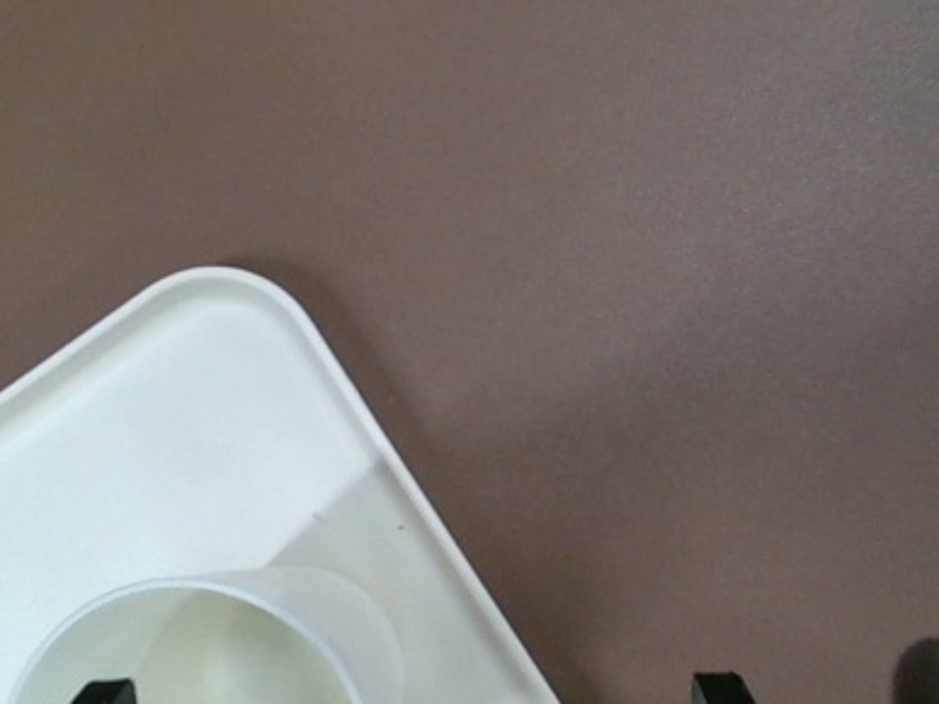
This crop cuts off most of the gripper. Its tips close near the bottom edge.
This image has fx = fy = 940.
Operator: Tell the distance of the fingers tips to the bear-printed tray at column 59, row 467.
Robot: 152 millimetres
